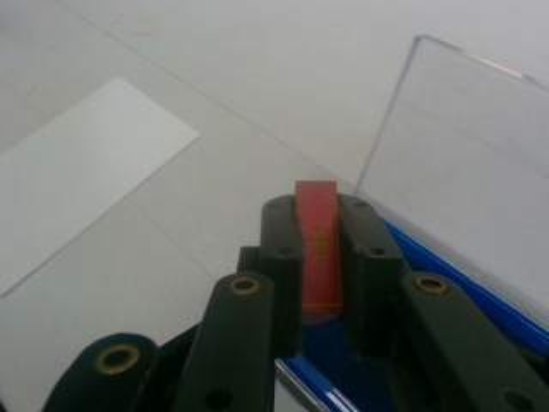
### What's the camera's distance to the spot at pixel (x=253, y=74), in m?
0.280 metres

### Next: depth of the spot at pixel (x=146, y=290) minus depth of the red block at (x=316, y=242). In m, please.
0.104 metres

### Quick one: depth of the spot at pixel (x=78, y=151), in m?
0.259 metres

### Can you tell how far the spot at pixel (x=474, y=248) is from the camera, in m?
0.189 metres

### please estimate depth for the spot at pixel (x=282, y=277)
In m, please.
0.078 metres

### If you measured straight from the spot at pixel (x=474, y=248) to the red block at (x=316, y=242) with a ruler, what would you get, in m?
0.132 metres

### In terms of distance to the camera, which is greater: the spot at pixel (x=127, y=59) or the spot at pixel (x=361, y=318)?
the spot at pixel (x=127, y=59)

